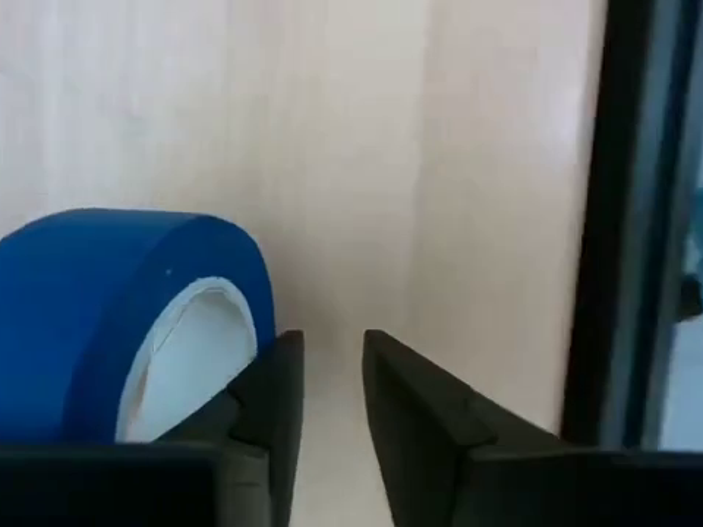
Q1. Seen from the wrist camera, if a straight sideways move brings the gripper against the black frame rail at (x=627, y=220), which side of the black frame rail at (x=627, y=220), right or left, gets touched?
A1. left

Q2. After mirroring the image top-to-bottom, which would appear higher, the black frame rail at (x=627, y=220) or the blue tape roll at (x=79, y=337)?
A2. the blue tape roll

Q3. If the camera were centred on the black frame rail at (x=627, y=220) and should pan to centre the blue tape roll at (x=79, y=337), which pan direction would be an error, left or right?
A3. right

Q4. Suppose you skip the black frame rail at (x=627, y=220) except when it is farther from the camera than the blue tape roll at (x=79, y=337). Do you skip the black frame rail at (x=627, y=220)?
A4. no

